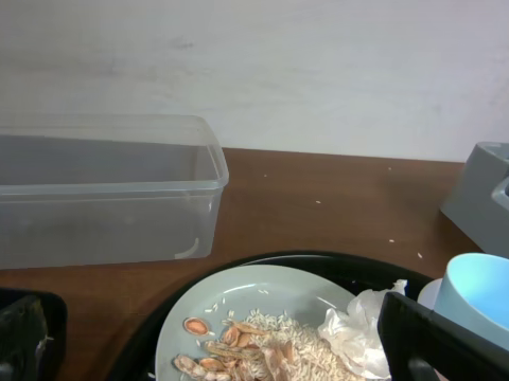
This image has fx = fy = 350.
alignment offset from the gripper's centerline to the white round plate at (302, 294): 8.1 centimetres right; 15.3 centimetres down
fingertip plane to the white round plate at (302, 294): 17.2 centimetres
